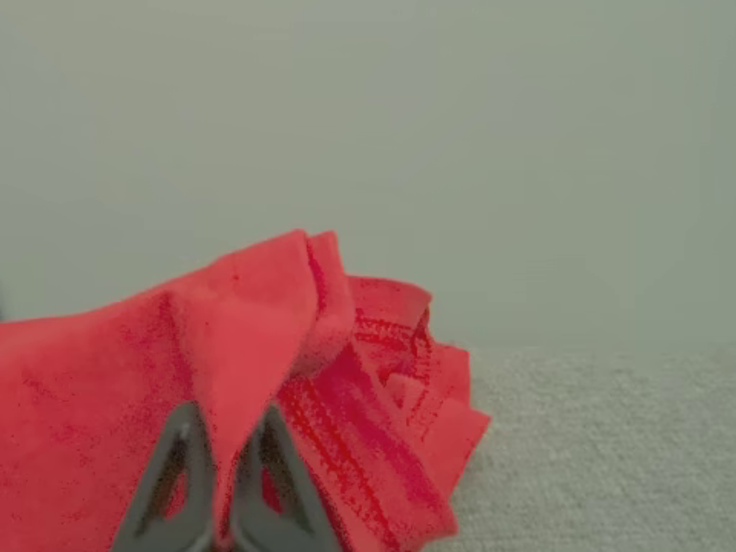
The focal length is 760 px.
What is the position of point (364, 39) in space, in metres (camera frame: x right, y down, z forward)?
(-0.004, -0.127, 0.434)

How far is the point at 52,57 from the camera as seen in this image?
402mm

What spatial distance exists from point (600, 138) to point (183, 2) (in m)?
0.257

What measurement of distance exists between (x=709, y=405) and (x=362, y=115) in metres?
0.274

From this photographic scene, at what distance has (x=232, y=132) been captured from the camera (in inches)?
17.62

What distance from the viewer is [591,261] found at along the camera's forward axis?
1.811 ft

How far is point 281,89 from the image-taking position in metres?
0.440

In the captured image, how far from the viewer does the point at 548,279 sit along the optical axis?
0.555 metres

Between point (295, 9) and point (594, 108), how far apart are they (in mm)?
184

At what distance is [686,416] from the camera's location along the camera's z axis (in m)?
0.234

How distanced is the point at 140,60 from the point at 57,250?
13.8cm

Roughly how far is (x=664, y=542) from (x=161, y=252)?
365mm

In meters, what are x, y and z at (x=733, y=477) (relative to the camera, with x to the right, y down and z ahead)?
(0.091, 0.052, 0.213)

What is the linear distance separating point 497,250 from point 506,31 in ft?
0.469

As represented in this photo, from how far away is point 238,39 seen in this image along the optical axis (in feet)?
1.373

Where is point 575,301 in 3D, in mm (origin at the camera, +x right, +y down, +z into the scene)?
(139, 19, 569)

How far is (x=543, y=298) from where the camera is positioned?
56.3cm

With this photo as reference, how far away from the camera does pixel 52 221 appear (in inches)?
18.00

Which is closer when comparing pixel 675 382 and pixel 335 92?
pixel 675 382
